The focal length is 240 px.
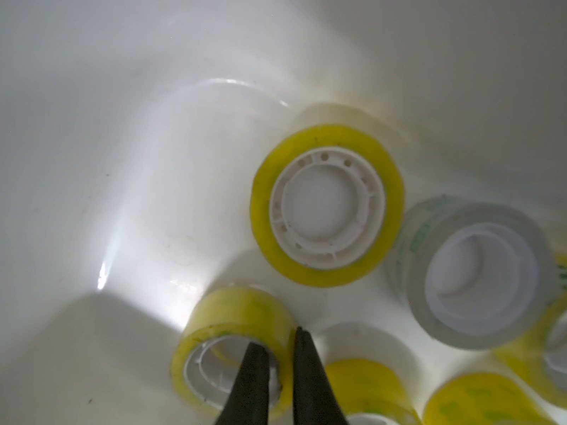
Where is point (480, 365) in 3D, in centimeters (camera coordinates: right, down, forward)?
(8.4, 6.1, 10.2)

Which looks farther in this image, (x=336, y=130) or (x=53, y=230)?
(x=53, y=230)

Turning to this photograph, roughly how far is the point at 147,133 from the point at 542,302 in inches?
5.52

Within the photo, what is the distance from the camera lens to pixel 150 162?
8.5 centimetres

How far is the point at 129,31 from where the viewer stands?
7.7cm

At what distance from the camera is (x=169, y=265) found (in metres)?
0.10

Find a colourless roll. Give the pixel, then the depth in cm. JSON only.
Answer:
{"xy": [469, 271], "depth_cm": 9.1}

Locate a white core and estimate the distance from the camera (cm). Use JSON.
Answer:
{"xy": [198, 366], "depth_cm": 9.0}

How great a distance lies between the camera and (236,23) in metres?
0.08

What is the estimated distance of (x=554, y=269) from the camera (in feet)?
0.25

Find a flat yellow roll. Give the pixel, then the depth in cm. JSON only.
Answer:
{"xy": [327, 207], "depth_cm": 8.8}

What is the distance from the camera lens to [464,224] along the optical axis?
7.3 cm

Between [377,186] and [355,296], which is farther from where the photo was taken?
[355,296]

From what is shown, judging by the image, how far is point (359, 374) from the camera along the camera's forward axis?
0.10 m

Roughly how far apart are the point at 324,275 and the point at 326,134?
0.134ft

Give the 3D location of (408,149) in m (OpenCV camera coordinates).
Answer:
(0.045, -0.021, 0.086)

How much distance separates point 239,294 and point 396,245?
0.200ft

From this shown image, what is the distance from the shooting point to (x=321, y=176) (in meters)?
0.09

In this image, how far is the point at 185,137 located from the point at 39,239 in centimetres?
7.3
